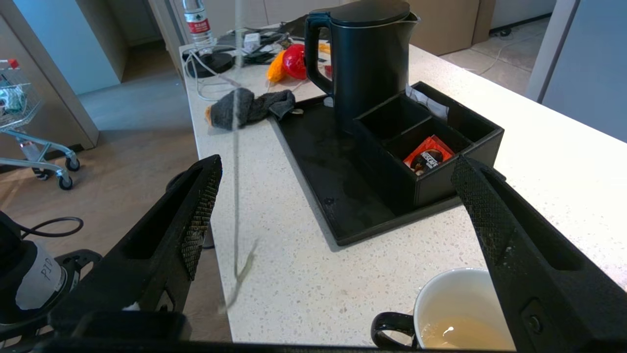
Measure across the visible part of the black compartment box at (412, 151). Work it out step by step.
Real size ≈ 15.2 cm
Opposite edges: (374, 174), (478, 114)
Apparent size = √((478 − 374)² + (174 − 114)²) = 120 px
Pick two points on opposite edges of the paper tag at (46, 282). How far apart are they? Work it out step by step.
Real size ≈ 4.9 cm
Opposite edges: (25, 275), (60, 288)
Apparent size = √((60 − 25)² + (288 − 275)²) = 37 px
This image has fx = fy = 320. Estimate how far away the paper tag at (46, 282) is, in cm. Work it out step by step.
Depth = focal length × real size ÷ apparent size = 320 × 4.9 ÷ 37 = 42.4 cm
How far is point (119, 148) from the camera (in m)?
2.30
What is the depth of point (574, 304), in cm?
6.4
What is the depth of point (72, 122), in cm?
215.6
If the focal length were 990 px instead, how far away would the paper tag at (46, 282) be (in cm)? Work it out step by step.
Depth = focal length × real size ÷ apparent size = 990 × 4.9 ÷ 37 = 131.1 cm
